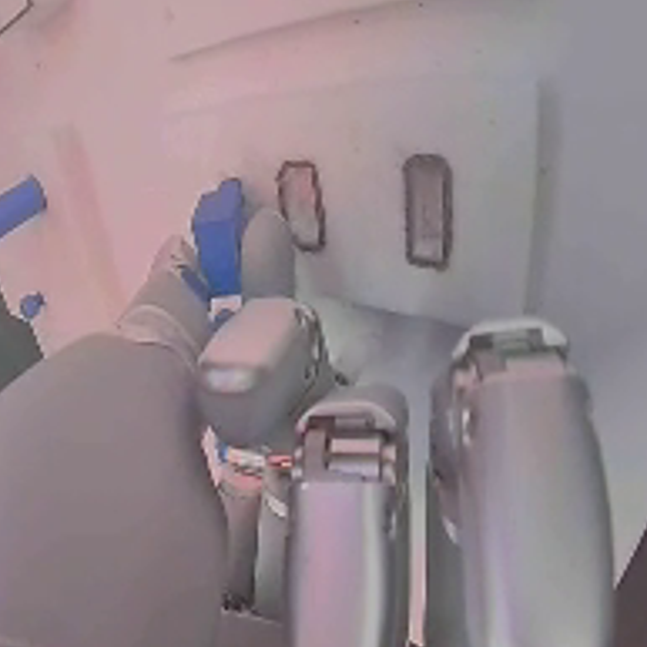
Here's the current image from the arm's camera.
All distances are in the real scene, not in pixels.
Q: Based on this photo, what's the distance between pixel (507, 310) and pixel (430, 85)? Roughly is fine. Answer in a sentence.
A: A straight line from pixel (507, 310) to pixel (430, 85) would be 5 cm long.
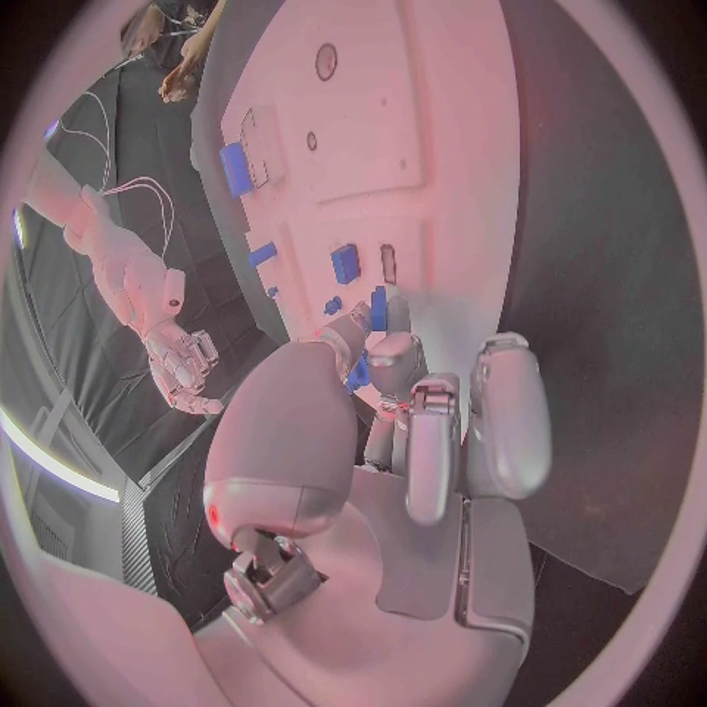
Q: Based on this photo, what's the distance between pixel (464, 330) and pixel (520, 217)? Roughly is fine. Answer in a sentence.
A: A straight line from pixel (464, 330) to pixel (520, 217) would be 7 cm long.
